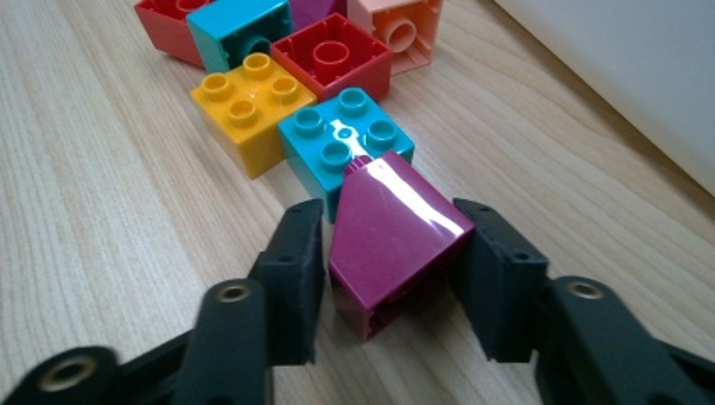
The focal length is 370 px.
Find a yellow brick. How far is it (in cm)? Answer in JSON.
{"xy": [245, 105], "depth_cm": 11.6}
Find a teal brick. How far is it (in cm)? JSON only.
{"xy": [346, 134], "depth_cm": 11.2}
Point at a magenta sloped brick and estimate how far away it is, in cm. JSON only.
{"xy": [392, 242], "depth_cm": 7.3}
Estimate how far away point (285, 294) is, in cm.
6.8
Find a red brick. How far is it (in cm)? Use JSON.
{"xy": [333, 54], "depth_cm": 13.5}
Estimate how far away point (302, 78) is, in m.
0.123
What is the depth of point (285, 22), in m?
0.136
